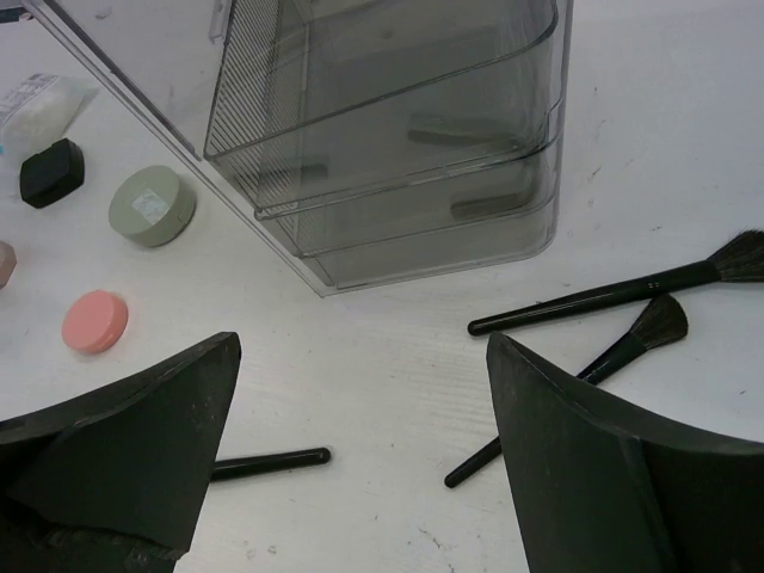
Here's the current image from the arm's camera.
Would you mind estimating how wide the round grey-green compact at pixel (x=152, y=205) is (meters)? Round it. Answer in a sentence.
The real width of the round grey-green compact at pixel (x=152, y=205) is roughly 0.07 meters.
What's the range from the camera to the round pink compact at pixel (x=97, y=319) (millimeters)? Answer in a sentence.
The estimated depth of the round pink compact at pixel (x=97, y=319) from the camera is 399 millimeters.
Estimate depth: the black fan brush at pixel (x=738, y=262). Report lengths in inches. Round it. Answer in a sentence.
The z-distance from the camera to the black fan brush at pixel (x=738, y=262) is 11 inches.
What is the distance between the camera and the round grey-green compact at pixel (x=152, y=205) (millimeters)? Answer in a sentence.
Relative to the camera, the round grey-green compact at pixel (x=152, y=205) sits at a depth of 418 millimeters.
